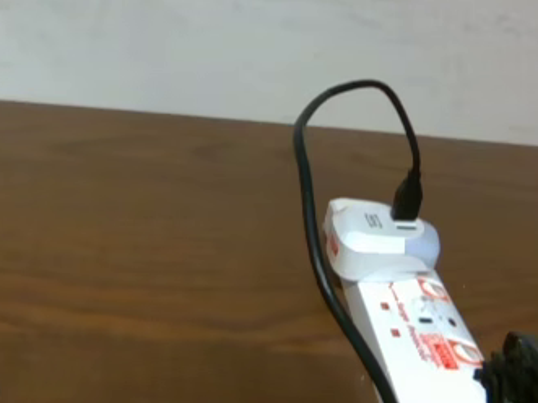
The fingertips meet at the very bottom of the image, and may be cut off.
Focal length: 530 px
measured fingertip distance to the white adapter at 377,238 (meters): 0.269
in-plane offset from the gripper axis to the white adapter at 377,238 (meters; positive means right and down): [0.102, 0.096]
